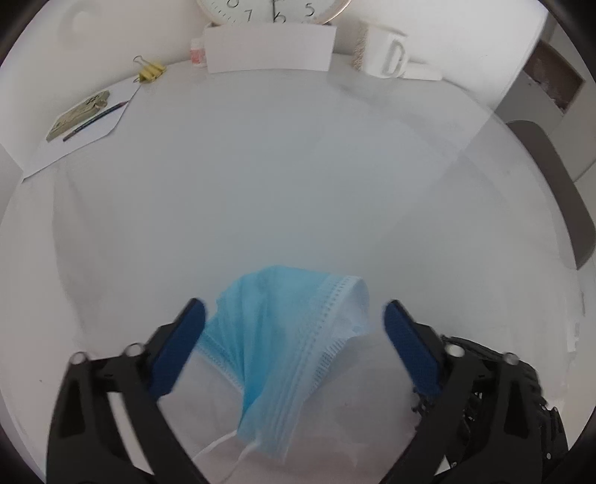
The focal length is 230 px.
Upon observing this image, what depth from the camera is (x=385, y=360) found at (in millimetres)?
134

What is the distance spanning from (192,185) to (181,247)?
5.4cm

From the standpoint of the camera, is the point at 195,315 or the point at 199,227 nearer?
the point at 195,315

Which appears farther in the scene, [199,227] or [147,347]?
[199,227]

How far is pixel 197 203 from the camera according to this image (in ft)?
0.547

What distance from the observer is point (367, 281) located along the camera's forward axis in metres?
0.156

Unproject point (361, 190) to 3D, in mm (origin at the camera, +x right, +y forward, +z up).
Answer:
(57, 183, 45)

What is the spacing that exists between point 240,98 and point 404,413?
0.342 metres

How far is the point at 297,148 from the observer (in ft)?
0.639

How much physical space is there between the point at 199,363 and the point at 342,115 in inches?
10.40

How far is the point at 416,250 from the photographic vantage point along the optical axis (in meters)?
0.167

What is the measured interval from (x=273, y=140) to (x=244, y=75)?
0.503ft

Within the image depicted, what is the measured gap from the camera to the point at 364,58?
257 millimetres

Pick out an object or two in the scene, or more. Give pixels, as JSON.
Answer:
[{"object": "blue mask", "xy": [283, 342]}]

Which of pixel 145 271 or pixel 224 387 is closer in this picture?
pixel 224 387

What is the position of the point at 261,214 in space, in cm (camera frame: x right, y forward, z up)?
(-2.3, 16.7, 2.1)

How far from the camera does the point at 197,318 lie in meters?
0.094

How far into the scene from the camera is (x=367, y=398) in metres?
0.122
